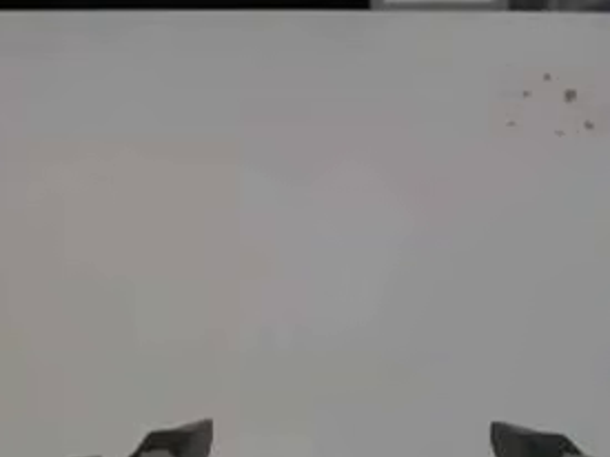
is the camera less than 800 millimetres away from point column 577, row 376
(yes/no)
Yes
Measure how far point column 123, row 63 and point column 577, row 376 are from each other. Give it in mm. Tell me briefly.
approx 451 millimetres
So how far away from us is point column 123, row 63 in this picture in mm? Answer in a sentence.
Point column 123, row 63 sits about 609 millimetres away.
Hey, which is nearer the camera, point column 138, row 167 or point column 336, row 378? Answer in a sentence.
Point column 336, row 378 is closest.
Of the two, point column 58, row 129 and point column 112, row 18, which is closest to the camera? Answer in a sentence.
I'd say point column 58, row 129.
Judging from the image, how far is point column 112, row 18 from point column 336, row 378 in mm? Tell me briefly.
Around 498 millimetres.
Tell me the distance from the camera to point column 74, row 147. Give it in mm. Answer in a sentence.
The camera is 501 millimetres from point column 74, row 147.
